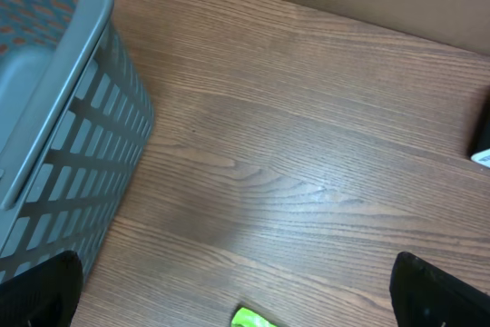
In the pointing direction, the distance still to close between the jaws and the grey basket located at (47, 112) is 7.6 cm.
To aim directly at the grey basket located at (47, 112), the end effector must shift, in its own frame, up.
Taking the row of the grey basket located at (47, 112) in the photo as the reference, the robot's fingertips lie below it.
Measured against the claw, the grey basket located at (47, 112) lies left.
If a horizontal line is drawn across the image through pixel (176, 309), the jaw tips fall above it.
